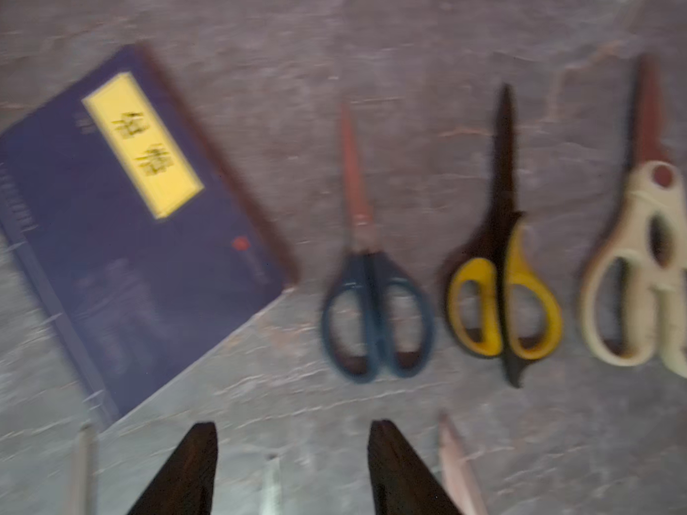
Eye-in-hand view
From where this photo was taken, how far away is point (215, 330)?
[A] 384 millimetres
[B] 805 millimetres
[C] 88 millimetres
[D] 183 millimetres
Answer: D
From where this photo was taken, how far away is point (662, 453)?
[A] 226 millimetres
[B] 433 millimetres
Answer: A
From where this photo was taken, how far away is point (412, 10)?
[A] 252 millimetres
[B] 416 millimetres
Answer: A
From where this photo was taken, how far away is point (318, 283)?
[A] 115 millimetres
[B] 209 millimetres
Answer: B
From where this photo was taken, how far away is point (302, 433)?
[A] 194 millimetres
[B] 424 millimetres
Answer: A
